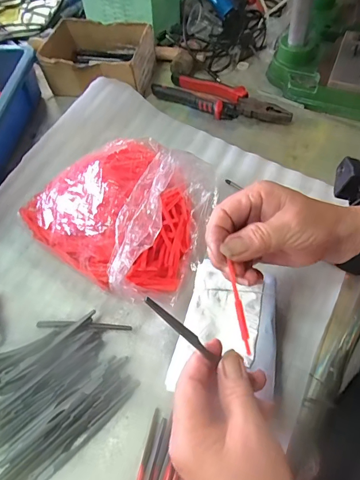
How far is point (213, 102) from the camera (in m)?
0.578
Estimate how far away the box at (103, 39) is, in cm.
62.8
